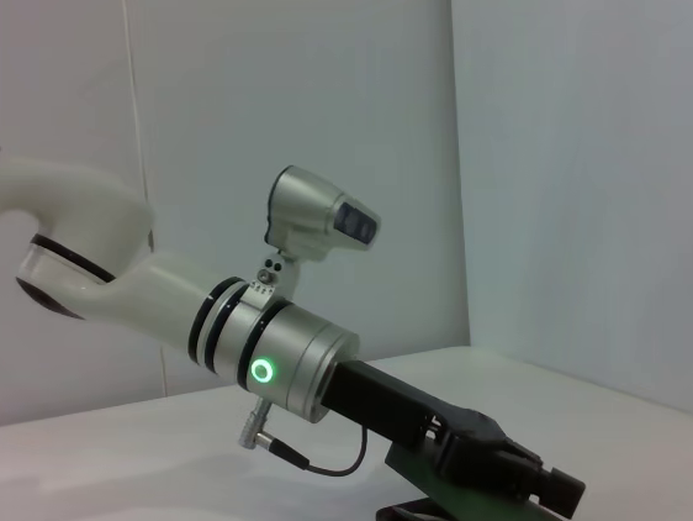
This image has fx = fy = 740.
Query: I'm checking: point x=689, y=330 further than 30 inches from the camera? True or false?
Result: false
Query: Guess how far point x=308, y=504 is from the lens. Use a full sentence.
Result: The z-distance from the camera to point x=308, y=504 is 20.1 inches.
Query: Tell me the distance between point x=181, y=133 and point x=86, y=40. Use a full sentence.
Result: Point x=181, y=133 and point x=86, y=40 are 4.9 inches apart.
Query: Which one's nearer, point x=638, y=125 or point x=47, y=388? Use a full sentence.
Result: Looking at point x=638, y=125 and point x=47, y=388, the camera sits closer to point x=638, y=125.
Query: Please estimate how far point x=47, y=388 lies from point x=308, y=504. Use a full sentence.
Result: The distance from point x=47, y=388 to point x=308, y=504 is 14.4 inches.
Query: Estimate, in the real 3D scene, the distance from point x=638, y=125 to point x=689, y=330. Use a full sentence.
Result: From point x=638, y=125 to point x=689, y=330 it is 6.8 inches.
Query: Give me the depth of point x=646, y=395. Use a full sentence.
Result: Along the camera's viewing axis, point x=646, y=395 is 26.1 inches out.
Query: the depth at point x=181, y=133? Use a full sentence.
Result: The camera is separated from point x=181, y=133 by 31.3 inches.
